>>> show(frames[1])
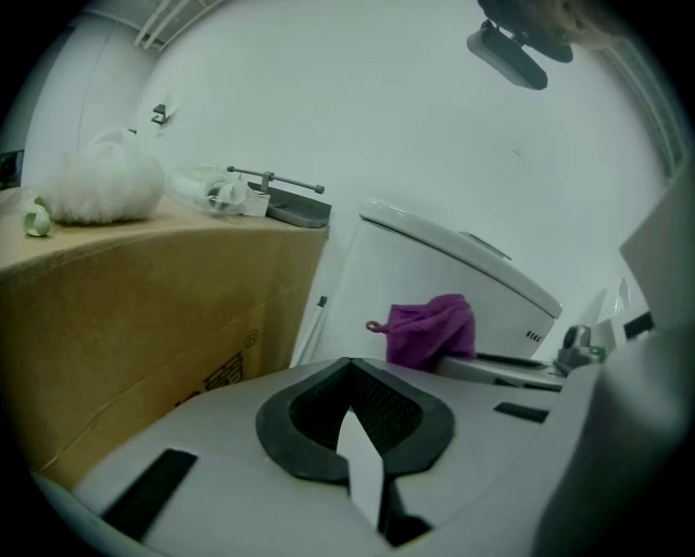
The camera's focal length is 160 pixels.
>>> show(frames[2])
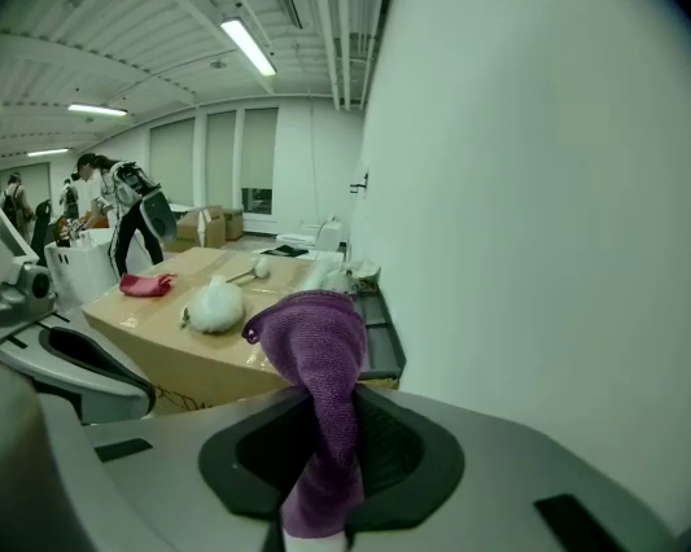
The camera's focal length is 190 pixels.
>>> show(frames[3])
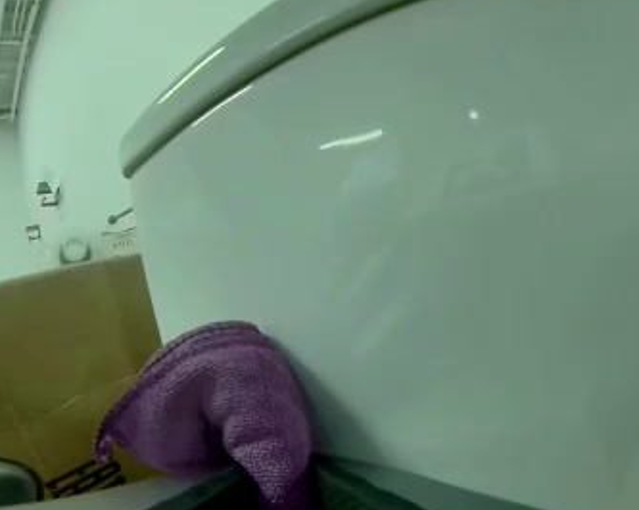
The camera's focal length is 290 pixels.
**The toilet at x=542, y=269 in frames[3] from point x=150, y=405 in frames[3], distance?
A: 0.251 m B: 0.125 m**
B

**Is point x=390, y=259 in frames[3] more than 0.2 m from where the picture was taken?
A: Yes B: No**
B

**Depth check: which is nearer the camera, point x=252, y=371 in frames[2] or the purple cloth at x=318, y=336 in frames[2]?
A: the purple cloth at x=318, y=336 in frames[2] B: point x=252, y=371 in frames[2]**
A

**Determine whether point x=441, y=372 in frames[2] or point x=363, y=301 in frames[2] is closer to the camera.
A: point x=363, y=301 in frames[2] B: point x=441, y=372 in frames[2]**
B

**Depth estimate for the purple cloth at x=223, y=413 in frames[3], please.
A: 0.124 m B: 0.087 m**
B

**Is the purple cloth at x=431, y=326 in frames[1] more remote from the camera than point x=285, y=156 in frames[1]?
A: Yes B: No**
B

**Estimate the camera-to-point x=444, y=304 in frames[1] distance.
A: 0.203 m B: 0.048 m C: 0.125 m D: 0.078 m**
C

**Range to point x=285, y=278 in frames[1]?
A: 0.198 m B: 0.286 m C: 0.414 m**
B

